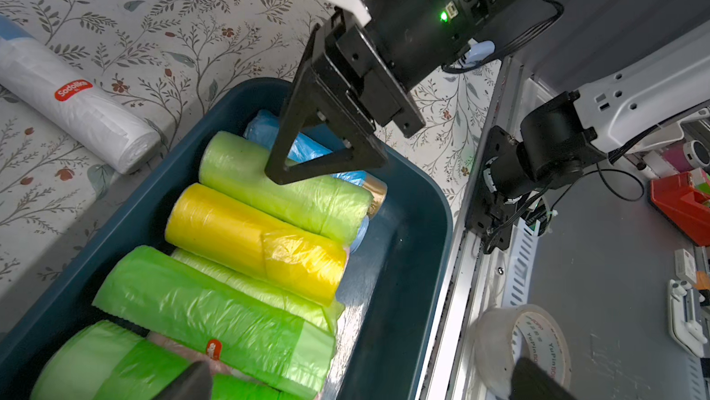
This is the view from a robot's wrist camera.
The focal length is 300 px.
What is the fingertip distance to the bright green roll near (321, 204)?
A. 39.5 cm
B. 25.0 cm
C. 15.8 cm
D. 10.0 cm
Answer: C
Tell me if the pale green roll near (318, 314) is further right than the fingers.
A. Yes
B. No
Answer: B
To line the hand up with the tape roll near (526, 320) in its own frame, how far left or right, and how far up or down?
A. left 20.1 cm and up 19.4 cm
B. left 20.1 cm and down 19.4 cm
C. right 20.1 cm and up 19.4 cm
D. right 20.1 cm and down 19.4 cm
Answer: D
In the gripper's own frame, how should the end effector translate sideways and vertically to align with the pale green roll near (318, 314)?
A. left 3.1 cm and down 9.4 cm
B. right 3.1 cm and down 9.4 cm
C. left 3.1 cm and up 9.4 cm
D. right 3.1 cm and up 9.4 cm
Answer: A
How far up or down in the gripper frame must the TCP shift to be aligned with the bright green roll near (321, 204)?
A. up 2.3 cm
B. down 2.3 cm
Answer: B
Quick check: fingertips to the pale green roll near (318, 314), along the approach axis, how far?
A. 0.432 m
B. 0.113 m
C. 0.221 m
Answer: B
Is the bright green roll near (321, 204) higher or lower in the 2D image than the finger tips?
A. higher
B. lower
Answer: A
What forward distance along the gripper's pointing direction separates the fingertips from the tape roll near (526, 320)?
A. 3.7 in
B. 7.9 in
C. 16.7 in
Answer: B
